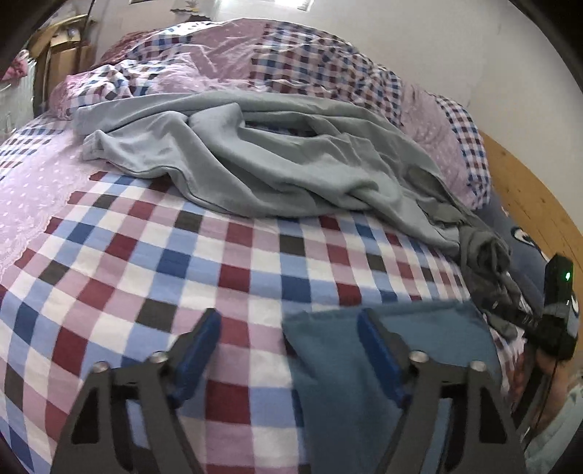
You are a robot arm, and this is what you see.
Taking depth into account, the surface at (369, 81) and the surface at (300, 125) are 45.4 centimeters apart.
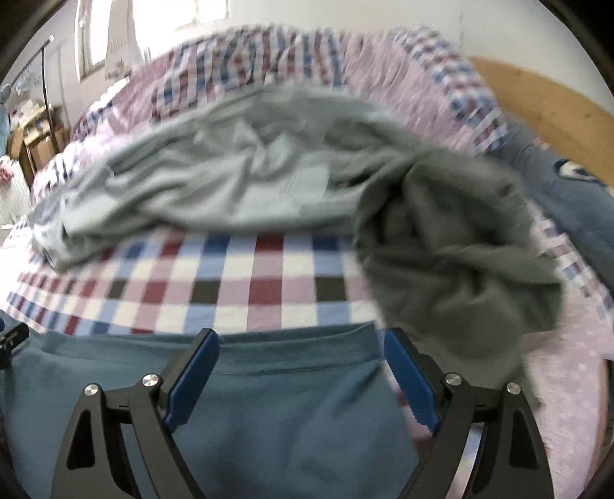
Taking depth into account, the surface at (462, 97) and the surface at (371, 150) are 30.6 centimeters apart.
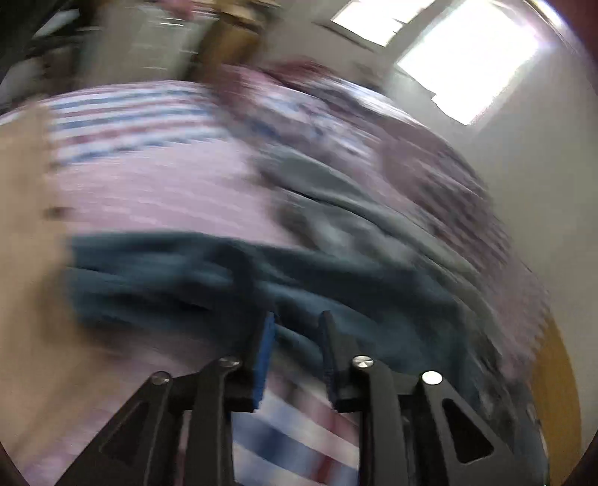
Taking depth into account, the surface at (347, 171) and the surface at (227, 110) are 30.4 centimeters apart.
